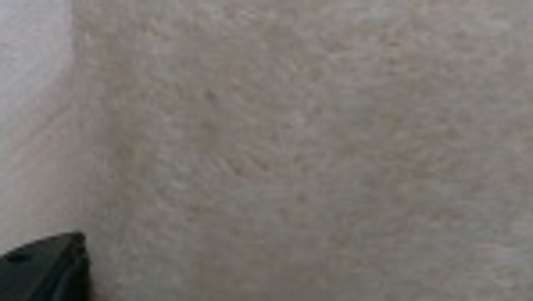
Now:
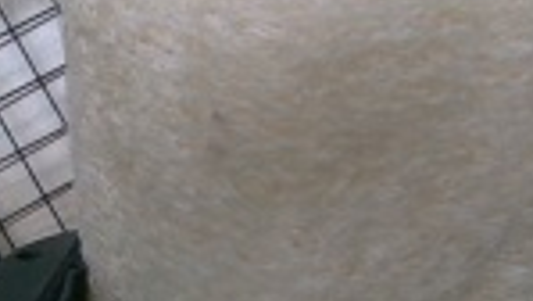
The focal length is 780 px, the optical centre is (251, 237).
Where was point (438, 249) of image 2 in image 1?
moved
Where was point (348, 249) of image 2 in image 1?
moved
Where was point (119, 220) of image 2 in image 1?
moved
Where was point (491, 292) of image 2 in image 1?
moved
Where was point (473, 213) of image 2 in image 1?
moved
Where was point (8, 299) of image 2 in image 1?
on the gripper
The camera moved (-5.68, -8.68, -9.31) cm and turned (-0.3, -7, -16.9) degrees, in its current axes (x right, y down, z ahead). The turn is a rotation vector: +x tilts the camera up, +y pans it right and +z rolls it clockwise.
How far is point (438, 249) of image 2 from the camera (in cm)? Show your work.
In image 1: it moved, so can't triangulate
Estimated depth ≈ 6.9 cm
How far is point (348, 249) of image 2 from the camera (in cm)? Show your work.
In image 1: it moved, so can't triangulate
Estimated depth ≈ 6.8 cm
